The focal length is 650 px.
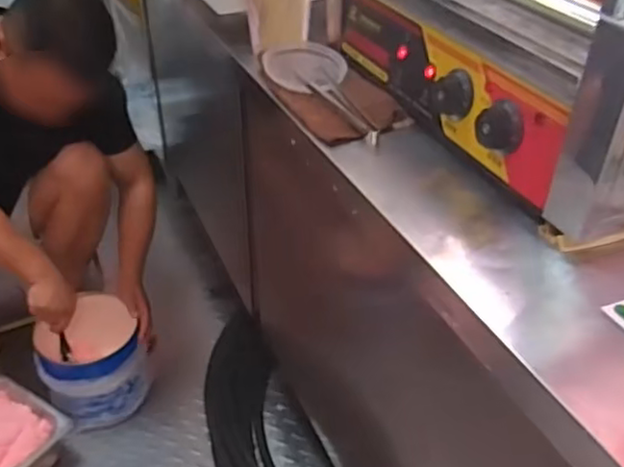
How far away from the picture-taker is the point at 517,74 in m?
0.674

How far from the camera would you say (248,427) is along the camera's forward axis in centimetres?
138.7

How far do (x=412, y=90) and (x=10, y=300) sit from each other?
131.2 cm

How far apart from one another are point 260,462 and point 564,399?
3.101 ft

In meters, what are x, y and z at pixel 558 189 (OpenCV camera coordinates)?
(0.226, -0.039, 0.627)

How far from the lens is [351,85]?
3.123 ft

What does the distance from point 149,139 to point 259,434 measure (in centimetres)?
106.9

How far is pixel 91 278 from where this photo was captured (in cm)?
170.1

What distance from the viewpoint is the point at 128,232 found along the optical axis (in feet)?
4.855

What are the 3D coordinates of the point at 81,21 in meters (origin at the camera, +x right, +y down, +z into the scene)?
(-0.393, -0.356, 1.088)

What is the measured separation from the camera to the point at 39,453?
1246 mm

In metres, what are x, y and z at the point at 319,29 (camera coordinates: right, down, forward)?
(0.008, -0.332, 1.084)

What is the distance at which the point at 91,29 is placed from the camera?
3.624 feet

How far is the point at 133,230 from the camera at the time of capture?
1485 millimetres

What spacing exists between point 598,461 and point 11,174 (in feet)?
4.076

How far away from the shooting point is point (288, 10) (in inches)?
38.96
